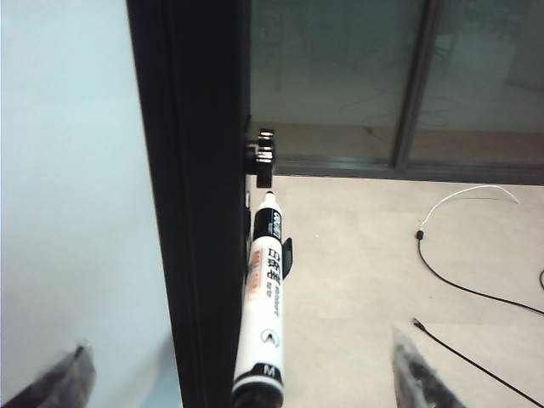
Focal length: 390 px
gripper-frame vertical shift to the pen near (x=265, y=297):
Down by 0.9 inches
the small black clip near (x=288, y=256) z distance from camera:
7.1 inches
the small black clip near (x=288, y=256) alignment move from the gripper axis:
Right by 0.5 inches / down by 1.3 inches
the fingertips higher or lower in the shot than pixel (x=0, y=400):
Higher
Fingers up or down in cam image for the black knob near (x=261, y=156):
Up
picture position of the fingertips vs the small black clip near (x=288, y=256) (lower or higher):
Lower
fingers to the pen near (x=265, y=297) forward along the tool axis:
1.7 inches
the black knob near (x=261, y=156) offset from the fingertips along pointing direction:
2.6 inches
